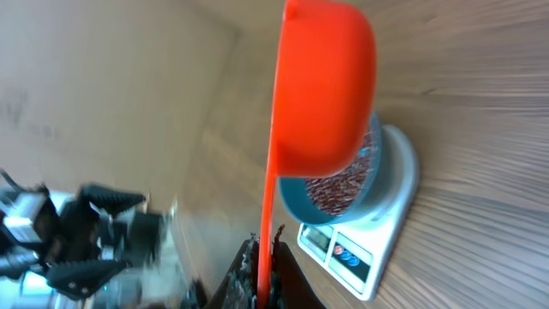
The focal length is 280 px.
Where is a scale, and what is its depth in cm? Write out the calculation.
Pixel: (349, 247)
Endpoints: (328, 271), (418, 164)
Apparent span = √((418 − 328)² + (271 − 164)²) = 140 px
Actual span ≈ 18.9 cm
Depth = focal length × actual span / apparent span = 280 × 18.9 / 140 = 37.8 cm
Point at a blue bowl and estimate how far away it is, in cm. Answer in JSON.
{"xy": [302, 209], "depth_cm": 36.7}
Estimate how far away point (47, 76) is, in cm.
76.5
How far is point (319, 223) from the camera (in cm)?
32.1
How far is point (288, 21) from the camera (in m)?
0.076
